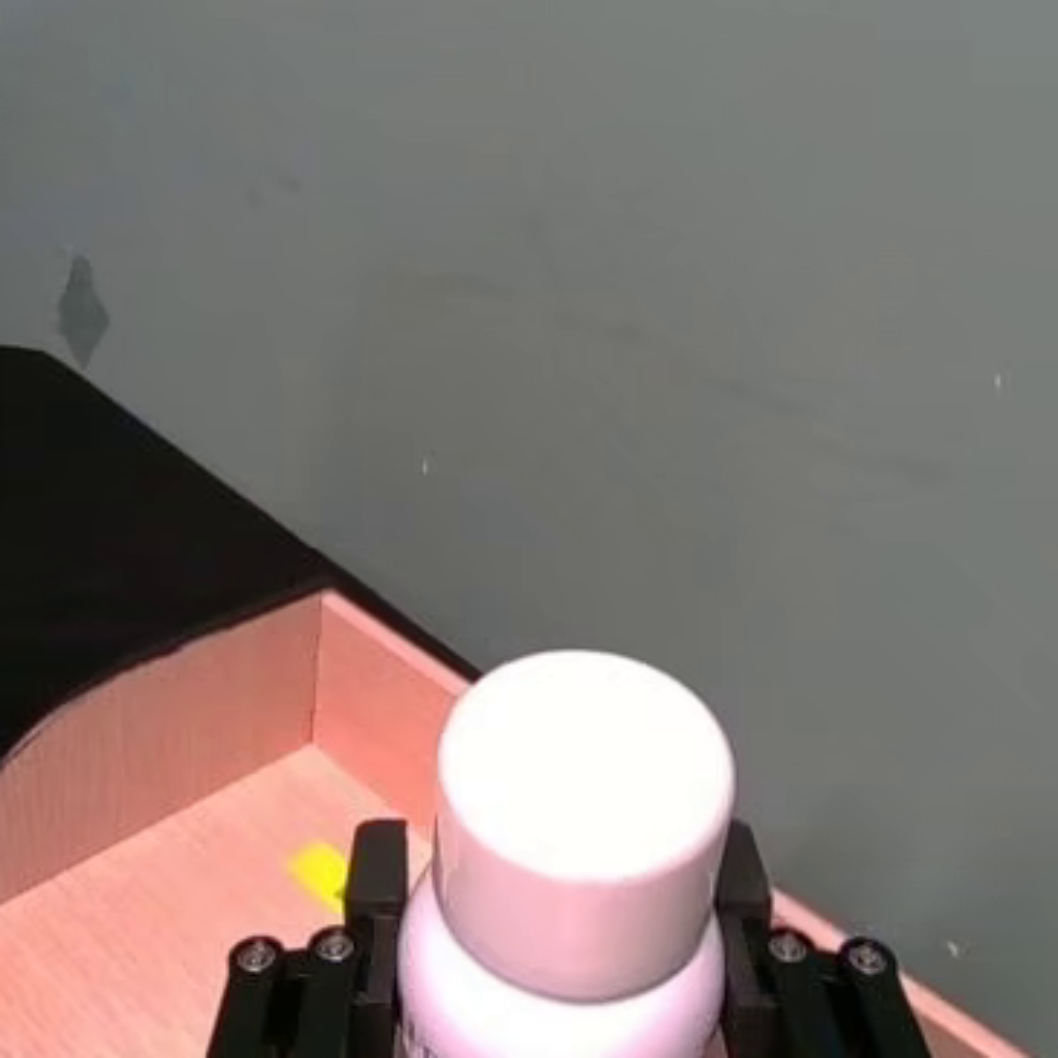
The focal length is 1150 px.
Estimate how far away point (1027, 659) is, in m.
0.352
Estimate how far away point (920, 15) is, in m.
0.324
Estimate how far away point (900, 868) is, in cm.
40.5
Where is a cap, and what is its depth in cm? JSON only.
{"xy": [581, 763], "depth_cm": 12.9}
